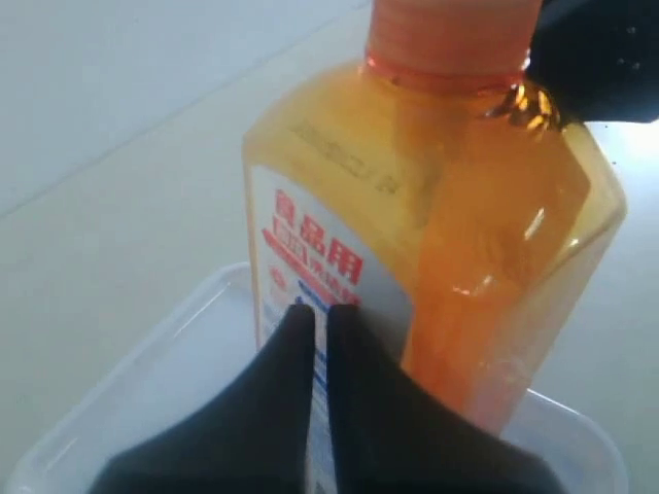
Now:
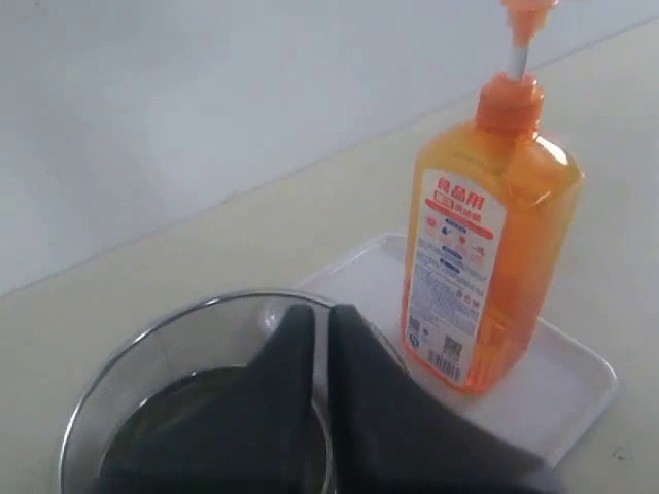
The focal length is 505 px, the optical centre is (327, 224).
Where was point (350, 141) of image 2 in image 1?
[140, 117]
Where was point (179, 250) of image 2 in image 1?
out of view
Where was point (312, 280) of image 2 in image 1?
[101, 387]
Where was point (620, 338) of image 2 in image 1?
[589, 371]
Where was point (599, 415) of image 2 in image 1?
out of view
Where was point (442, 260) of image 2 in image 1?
hidden
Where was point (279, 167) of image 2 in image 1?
[18, 176]
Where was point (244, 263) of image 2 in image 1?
out of view
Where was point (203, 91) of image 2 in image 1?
out of view
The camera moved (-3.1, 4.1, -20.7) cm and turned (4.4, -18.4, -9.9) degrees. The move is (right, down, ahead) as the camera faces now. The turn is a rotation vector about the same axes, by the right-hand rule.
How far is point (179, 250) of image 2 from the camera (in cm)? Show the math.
Match in image 1: out of view, so can't triangulate
Depth by eye ≈ 56.1 cm
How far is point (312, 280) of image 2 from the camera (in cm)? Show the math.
Match in image 1: (101, 387)
Lens distortion: small
Corrected for the turn = (101, 387) rotated by (-4.4, 18.4, 9.9) degrees = (247, 388)
Shift in y = 388 − 280 = 108 px
Pixels from centre = 388 − 224 = 164 px
Depth = (focal length × move down − pixels from centre × move ahead) ÷ shift = (505 × 4.1 − 164 × (-20.7)) ÷ 108 = (2070.5 − (-3394.8)) ÷ 108 = 5465.3 ÷ 108 = 50.6 cm
